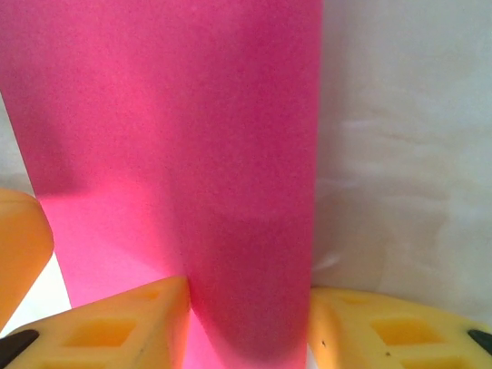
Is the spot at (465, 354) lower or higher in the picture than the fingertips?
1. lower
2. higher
1
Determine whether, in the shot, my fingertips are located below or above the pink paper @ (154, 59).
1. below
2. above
1
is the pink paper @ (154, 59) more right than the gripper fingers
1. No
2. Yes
1
